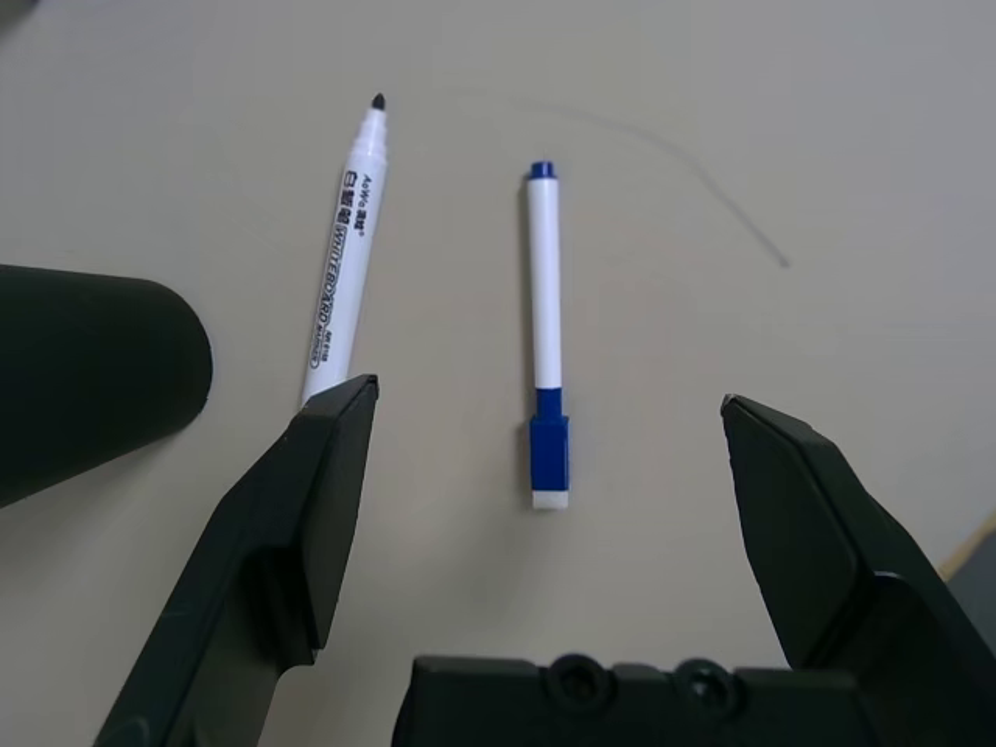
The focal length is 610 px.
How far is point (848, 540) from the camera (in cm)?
8.2
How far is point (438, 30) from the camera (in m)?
0.202
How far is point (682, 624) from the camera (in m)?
0.219
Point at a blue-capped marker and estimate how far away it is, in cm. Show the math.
Pixel: (548, 428)
Opposite edges: (539, 162), (551, 507)
Span in the image = √((551 - 539)² + (507 - 162)²) = 345 px
True span ≈ 11.6 cm
Distance from the camera = focal length × true span / span in the image = 610 × 11.6 / 345 = 20.5 cm
